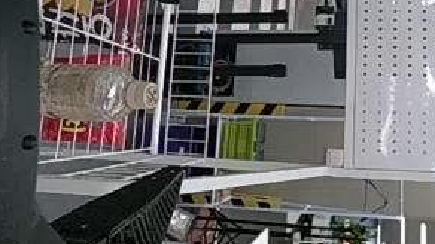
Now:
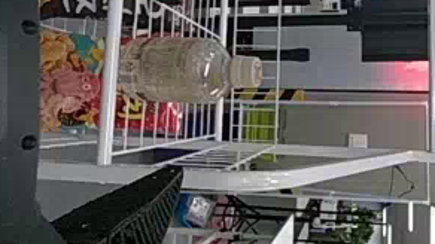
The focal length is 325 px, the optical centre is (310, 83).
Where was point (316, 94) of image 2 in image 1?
[294, 109]
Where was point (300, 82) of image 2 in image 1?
[278, 97]
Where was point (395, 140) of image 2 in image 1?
hidden
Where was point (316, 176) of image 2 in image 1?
[201, 186]
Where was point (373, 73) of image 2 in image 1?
hidden
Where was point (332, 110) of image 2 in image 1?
[312, 125]
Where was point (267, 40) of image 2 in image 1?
[248, 56]
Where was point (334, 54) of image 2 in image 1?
[314, 70]
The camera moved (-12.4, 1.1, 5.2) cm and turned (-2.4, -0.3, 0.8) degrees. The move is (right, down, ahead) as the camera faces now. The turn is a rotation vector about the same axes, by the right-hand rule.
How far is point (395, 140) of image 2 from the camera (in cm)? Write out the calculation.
Same point in image 1: hidden, so can't triangulate
Depth ≈ 209.3 cm
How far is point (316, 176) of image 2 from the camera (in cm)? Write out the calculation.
Same point in image 1: (201, 186)
Lens distortion: small
With the camera's turn undone = (201, 186) rotated by (2.4, 0.3, -0.8) degrees = (206, 173)
Parallax in x = 206 − 316 = -110 px
Pixels from centre = 206 − 310 = -104 px
Depth = (focal length × move right − pixels from centre × move ahead) / parallax = (325 × (-12.4) − (-104) × 5.2) / (-110) = (-4030 − (-540.8)) / (-110) = -3489.2 / (-110) = 31.7 cm
